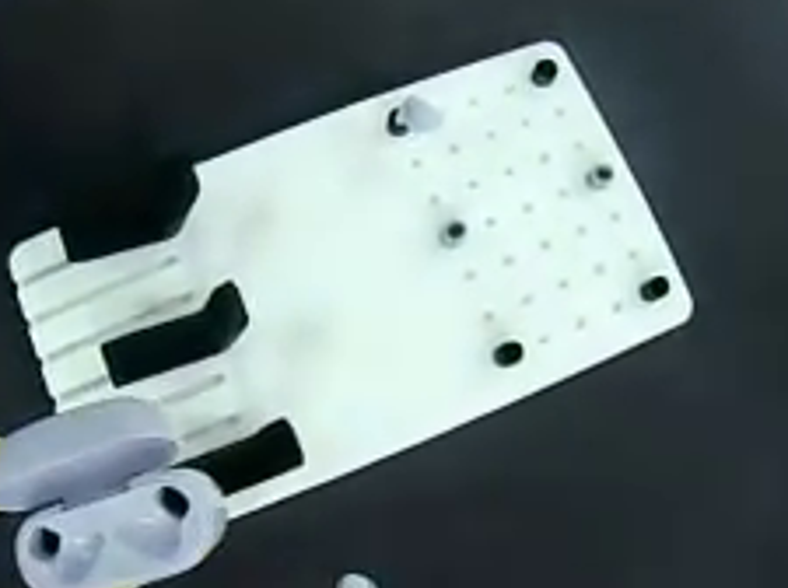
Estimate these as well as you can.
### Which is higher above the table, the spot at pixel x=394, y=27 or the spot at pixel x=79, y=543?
spot at pixel x=79, y=543

